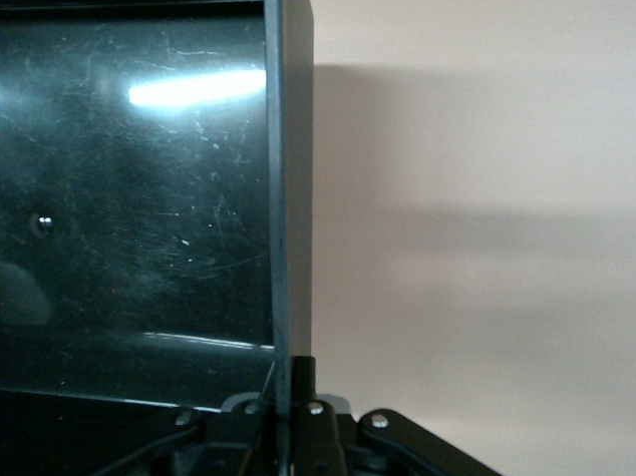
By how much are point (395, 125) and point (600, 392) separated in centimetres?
25.4

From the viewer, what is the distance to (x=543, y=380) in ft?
0.957

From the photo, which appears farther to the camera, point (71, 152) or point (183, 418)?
point (71, 152)

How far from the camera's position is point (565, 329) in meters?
0.282

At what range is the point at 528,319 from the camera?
283mm

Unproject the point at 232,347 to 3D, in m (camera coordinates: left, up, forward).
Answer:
(0.048, -0.061, 0.216)

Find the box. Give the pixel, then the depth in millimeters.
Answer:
(291, 177), 112 millimeters

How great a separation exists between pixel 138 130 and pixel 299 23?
0.115 m

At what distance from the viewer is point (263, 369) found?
0.215 meters

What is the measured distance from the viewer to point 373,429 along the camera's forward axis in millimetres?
106

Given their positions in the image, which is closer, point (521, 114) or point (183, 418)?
point (183, 418)

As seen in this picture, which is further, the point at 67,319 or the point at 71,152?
the point at 67,319

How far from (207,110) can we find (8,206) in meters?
0.126

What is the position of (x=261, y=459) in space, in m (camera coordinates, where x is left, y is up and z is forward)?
(0.015, -0.059, 0.102)

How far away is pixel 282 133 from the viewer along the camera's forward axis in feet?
0.328

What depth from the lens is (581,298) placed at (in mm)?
275

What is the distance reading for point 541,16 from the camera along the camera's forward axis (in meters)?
0.239

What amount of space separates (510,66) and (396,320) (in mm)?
190
